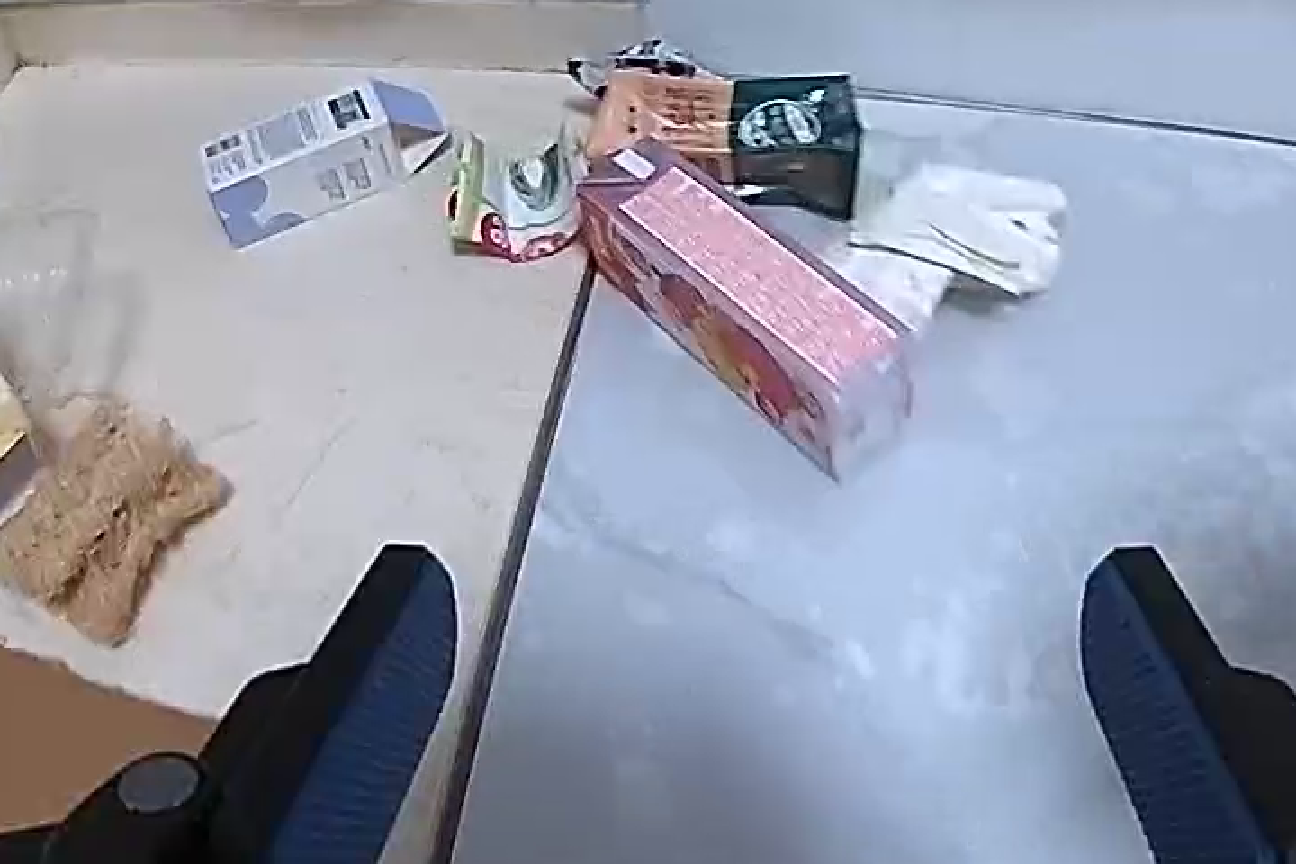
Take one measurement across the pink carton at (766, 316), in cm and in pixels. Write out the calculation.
Physical span ≈ 14.3 cm
Edges: (587, 167), (897, 425)
Span in pixels = √((897 − 587)² + (425 − 167)²) = 403 px
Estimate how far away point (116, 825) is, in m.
0.066
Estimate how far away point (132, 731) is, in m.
0.287
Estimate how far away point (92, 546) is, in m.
0.308
